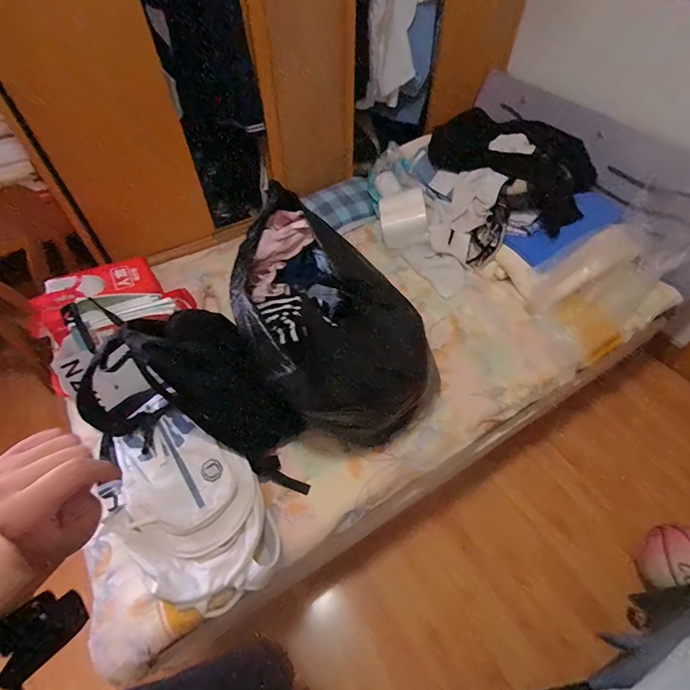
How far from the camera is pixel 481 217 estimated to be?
1380mm

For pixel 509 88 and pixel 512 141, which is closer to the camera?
pixel 512 141

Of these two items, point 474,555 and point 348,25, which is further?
point 474,555

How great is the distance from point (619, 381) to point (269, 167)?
1.70 m

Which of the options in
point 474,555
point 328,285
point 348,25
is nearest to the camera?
point 328,285

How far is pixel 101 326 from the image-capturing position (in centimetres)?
100.4

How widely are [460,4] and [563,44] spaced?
453mm

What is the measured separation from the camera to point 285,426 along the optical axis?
3.317ft

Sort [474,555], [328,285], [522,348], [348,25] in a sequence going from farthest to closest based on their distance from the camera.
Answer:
[474,555] > [348,25] > [522,348] > [328,285]

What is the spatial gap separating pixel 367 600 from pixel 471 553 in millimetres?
492

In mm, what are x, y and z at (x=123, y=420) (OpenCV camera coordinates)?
(-544, 186, 970)

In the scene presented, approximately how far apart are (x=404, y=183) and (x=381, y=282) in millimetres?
862

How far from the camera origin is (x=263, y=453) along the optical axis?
3.286 feet

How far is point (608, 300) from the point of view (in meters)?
1.34

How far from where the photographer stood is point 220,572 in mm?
837

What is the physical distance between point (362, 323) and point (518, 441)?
1.08 meters

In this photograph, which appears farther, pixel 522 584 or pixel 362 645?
pixel 362 645

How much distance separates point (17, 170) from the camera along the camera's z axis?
124.1 cm

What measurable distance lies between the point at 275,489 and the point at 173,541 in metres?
0.25

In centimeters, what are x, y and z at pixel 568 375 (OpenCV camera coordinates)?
(68.5, 9.3, 120.9)

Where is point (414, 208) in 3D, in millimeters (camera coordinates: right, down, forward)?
(252, -495, 1425)

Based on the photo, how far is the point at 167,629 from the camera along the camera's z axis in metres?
0.80

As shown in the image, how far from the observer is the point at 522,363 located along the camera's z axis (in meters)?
1.25
